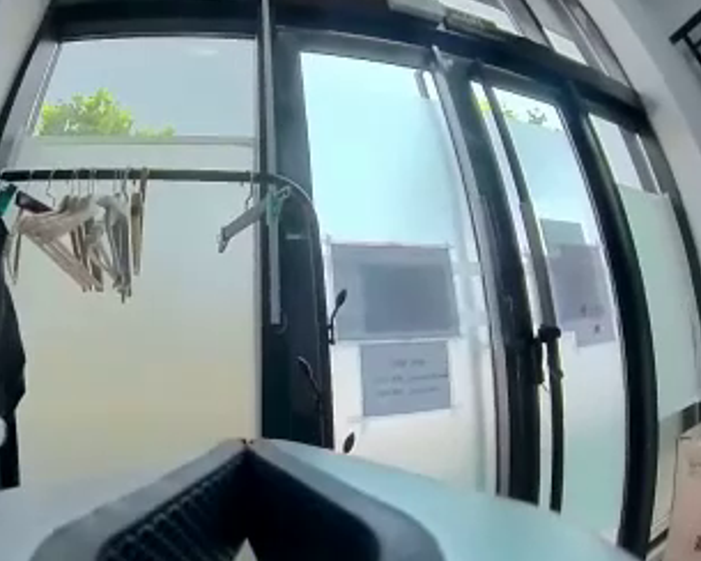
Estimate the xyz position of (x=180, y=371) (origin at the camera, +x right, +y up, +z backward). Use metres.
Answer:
(-0.445, -0.253, -0.840)

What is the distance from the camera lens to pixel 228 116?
1084 mm

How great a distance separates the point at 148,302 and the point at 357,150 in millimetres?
849

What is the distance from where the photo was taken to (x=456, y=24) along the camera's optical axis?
4.766 ft

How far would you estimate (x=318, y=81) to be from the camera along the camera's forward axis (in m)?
1.211

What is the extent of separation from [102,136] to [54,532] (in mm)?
1271

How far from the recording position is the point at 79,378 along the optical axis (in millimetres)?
734

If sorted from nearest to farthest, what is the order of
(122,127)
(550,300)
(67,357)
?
(67,357) < (122,127) < (550,300)

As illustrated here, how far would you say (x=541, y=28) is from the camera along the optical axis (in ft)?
6.135

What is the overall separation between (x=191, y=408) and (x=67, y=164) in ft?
2.901

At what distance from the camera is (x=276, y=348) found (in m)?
0.854

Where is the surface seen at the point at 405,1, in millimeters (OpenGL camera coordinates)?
(323, 1266, -1365)

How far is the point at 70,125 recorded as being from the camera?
878 millimetres

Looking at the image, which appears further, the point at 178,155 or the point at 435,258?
the point at 435,258

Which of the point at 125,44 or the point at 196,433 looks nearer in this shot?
the point at 196,433

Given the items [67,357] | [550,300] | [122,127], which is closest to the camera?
[67,357]

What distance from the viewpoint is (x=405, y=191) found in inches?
47.06

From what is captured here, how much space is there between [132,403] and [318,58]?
4.588ft

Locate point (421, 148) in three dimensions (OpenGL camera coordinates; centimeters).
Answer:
(28.0, 48.8, -127.9)

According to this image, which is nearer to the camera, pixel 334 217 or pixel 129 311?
pixel 129 311

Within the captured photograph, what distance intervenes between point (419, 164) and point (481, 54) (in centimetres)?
82.6

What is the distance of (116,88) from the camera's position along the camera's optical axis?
968 millimetres

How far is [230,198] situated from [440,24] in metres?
1.321
